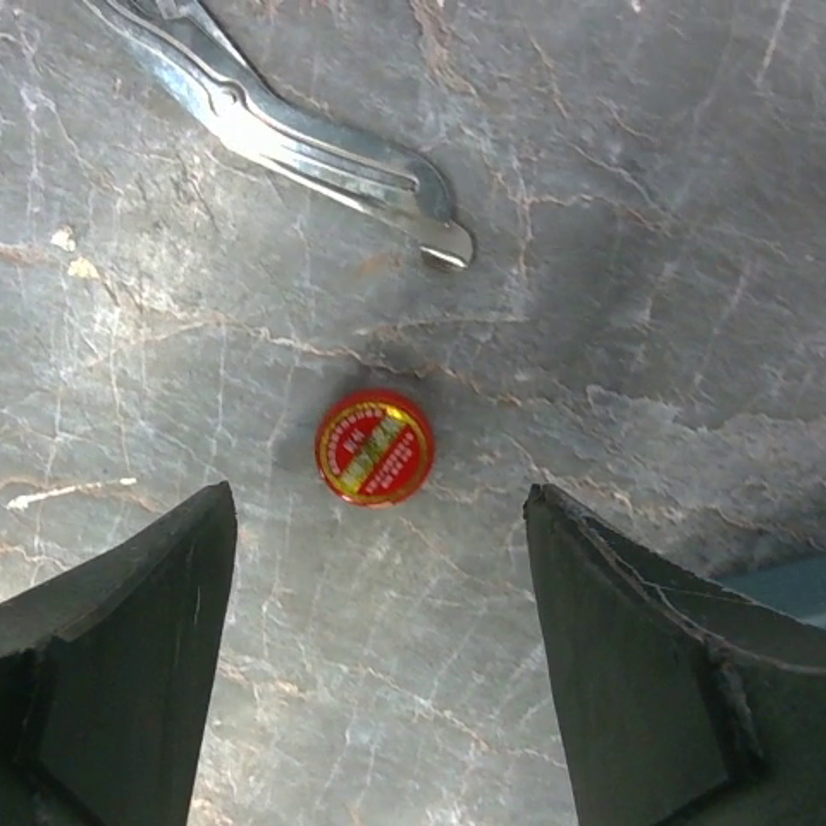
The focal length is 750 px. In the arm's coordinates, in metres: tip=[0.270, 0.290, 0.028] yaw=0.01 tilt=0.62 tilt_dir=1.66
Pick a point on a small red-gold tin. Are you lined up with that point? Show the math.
Small red-gold tin: pixel (372, 439)
Spot straight below the gripper: (382, 478)
Gap right in the image ≈ -0.002 m
Gap up in the image ≈ 0.008 m
Image right, in the arm's axes = (cos(yaw), sin(yaw)) = (cos(0.01), sin(0.01)) = (1.000, 0.010)
Image up, in the arm's axes = (-sin(yaw), cos(yaw)) = (-0.010, 1.000)
Move = gap right × image right + gap up × image up = -0.002 × (1.000, 0.010) + 0.008 × (-0.010, 1.000) = (-0.002, 0.008) m
Goal = tip + move = (0.270, 0.290) + (-0.002, 0.008) = (0.268, 0.298) m
Distance to move = √((-0.002)² + 0.008²) = 0.008 m
Lined up (within 0.02 m)? 0.008 < 0.02, so yes
